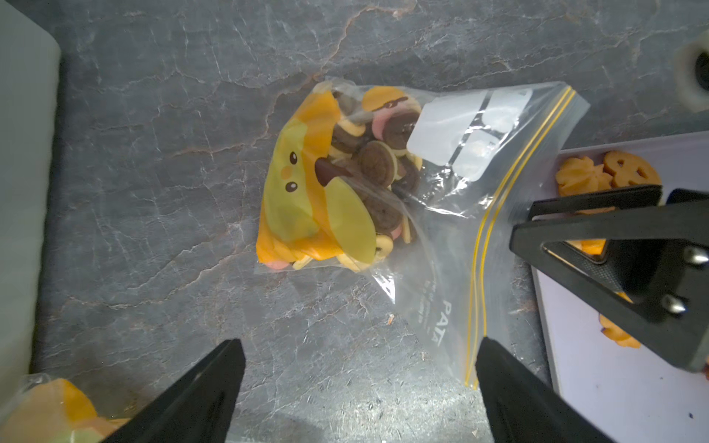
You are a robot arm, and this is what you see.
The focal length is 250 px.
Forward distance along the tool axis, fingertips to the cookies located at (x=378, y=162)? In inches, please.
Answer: 3.6 inches.
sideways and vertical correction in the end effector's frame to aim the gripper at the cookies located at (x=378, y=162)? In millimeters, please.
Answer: Right: 13 millimeters, up: 44 millimeters.
